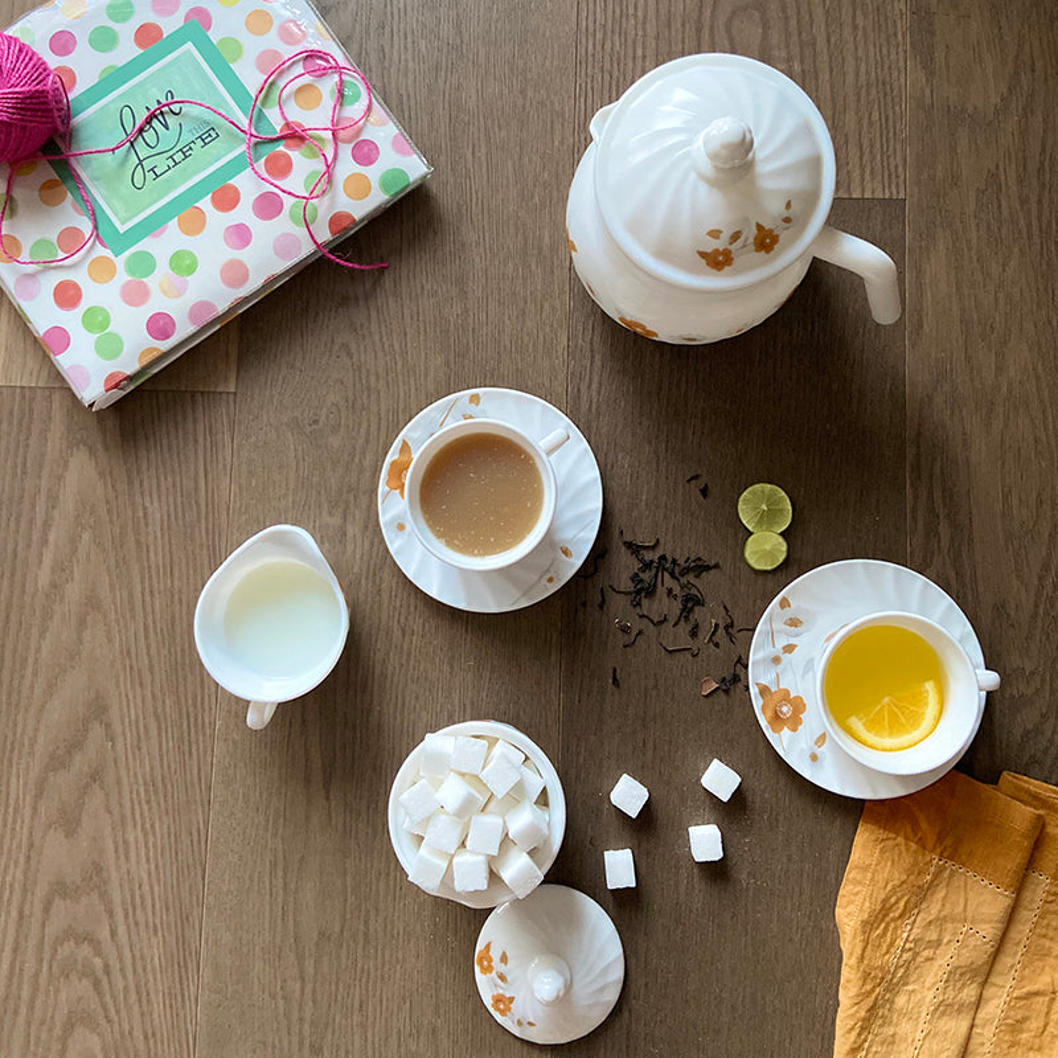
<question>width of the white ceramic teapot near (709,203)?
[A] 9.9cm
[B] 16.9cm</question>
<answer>[B] 16.9cm</answer>
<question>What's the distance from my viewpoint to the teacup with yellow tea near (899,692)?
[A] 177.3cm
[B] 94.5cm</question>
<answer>[B] 94.5cm</answer>
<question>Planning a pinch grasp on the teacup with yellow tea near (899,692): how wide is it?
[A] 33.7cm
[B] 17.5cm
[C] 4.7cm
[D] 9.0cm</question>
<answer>[D] 9.0cm</answer>
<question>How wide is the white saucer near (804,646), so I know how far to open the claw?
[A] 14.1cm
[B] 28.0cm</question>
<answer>[A] 14.1cm</answer>
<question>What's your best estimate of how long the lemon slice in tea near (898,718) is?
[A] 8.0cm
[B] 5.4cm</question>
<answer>[B] 5.4cm</answer>
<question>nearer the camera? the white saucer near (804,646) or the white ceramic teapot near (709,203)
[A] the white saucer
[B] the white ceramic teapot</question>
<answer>[B] the white ceramic teapot</answer>
